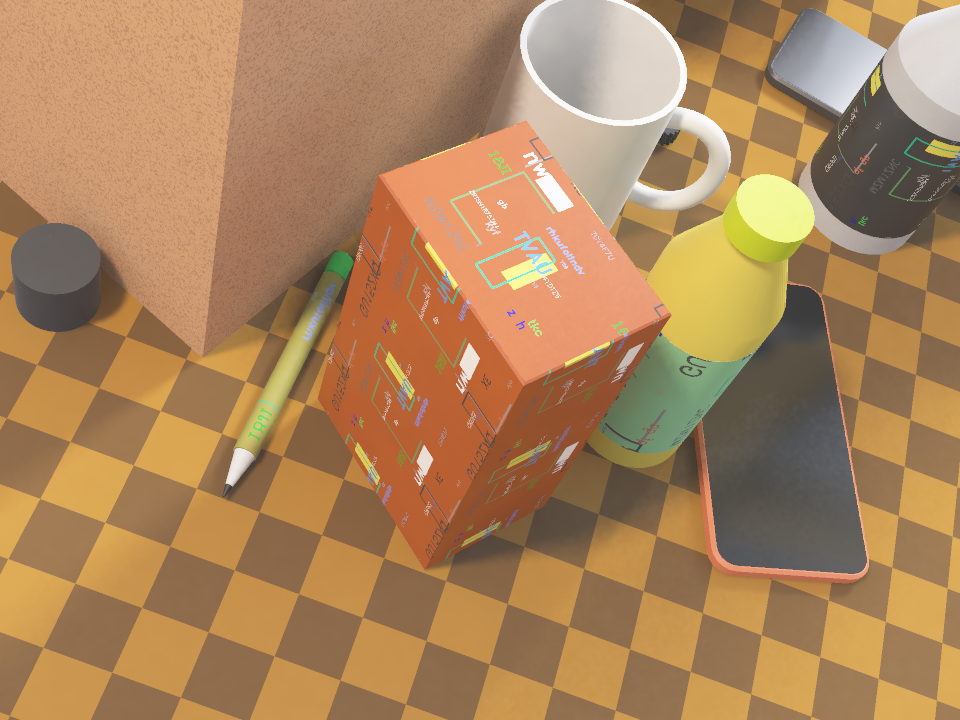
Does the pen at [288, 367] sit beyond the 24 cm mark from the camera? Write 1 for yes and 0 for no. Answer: 1
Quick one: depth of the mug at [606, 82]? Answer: 65.3 cm.
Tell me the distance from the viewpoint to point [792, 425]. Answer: 62.9 cm.
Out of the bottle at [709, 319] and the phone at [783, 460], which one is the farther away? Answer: The phone.
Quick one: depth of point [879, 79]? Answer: 64.0 cm.
